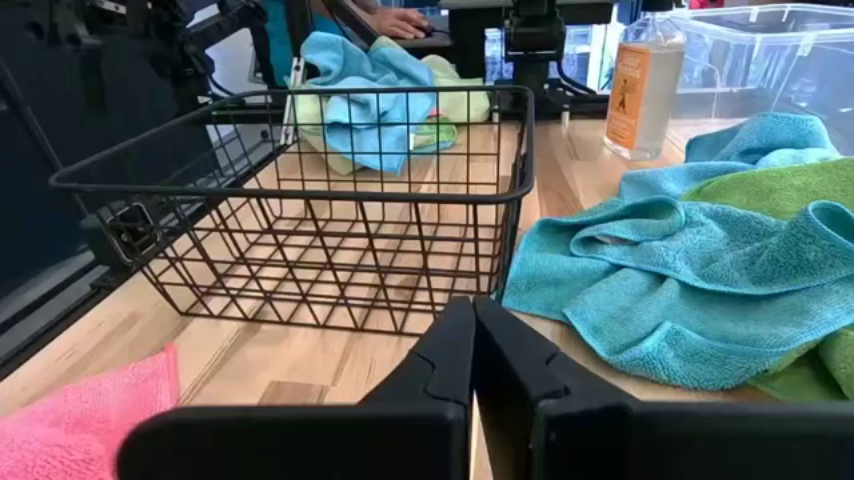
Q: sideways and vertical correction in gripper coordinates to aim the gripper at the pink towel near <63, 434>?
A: left 209 mm and down 121 mm
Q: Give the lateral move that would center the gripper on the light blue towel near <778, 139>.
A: right 294 mm
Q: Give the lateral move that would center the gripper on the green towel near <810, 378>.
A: right 198 mm
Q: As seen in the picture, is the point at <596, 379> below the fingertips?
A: yes
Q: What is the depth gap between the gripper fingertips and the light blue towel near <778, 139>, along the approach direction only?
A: 293 mm
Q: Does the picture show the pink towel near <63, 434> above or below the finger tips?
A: below
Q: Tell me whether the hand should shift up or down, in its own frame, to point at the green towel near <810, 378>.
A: down
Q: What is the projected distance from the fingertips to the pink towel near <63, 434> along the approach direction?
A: 81 mm
